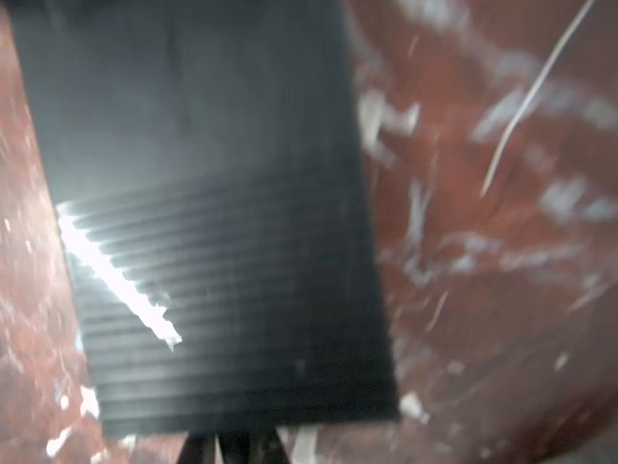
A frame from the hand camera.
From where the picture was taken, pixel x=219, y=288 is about 6.9 centimeters away.
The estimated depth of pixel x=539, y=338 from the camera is 10.3 centimeters.
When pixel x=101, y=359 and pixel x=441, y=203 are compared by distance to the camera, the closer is pixel x=101, y=359.
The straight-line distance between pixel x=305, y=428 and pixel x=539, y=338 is 6.4 centimeters.
